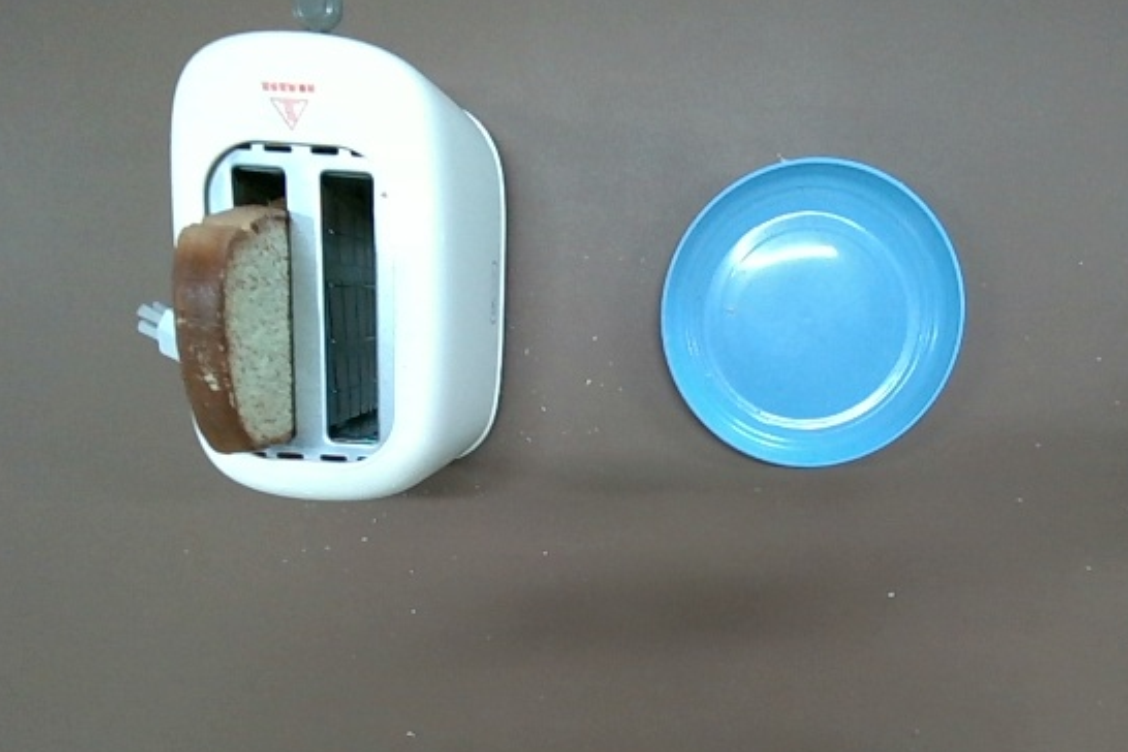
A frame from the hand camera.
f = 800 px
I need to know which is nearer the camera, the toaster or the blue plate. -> The toaster.
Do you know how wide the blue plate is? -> Roughly 20 centimetres.
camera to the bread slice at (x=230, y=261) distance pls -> Roughly 32 centimetres.
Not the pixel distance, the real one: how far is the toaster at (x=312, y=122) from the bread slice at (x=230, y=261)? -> Roughly 9 centimetres.
